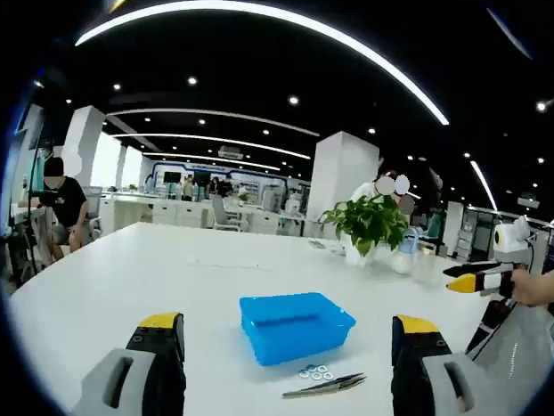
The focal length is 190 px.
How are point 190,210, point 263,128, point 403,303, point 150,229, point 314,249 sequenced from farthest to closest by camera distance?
point 263,128, point 190,210, point 314,249, point 150,229, point 403,303

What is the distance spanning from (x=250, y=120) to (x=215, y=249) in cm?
382.1

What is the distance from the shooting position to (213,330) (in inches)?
9.46

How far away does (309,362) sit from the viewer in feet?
0.684

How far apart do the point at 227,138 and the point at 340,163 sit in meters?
3.440

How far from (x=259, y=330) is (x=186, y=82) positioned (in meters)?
3.582

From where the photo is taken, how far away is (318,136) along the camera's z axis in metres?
3.795

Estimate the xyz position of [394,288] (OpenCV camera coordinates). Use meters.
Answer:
(0.513, 0.344, 0.652)

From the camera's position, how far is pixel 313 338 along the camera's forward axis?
0.206m

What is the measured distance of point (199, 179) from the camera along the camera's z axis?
189.84 inches

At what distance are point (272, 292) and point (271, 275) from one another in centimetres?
11.2

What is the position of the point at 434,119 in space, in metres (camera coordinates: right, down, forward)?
(2.138, -1.326, 1.716)

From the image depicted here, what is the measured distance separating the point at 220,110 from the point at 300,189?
2.869m

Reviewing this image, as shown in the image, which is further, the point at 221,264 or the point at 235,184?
the point at 235,184

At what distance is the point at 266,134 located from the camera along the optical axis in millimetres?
4418

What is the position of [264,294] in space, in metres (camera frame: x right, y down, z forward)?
(-0.032, 0.208, 0.421)

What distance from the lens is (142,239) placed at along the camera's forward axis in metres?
0.521

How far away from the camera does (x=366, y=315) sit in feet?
1.266

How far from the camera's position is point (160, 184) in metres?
5.000

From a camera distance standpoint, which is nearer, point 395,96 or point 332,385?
point 332,385

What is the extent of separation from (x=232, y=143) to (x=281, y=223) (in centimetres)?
310.4

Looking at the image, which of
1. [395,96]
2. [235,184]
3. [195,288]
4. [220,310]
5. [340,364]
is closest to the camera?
[340,364]

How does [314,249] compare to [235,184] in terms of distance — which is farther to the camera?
[235,184]
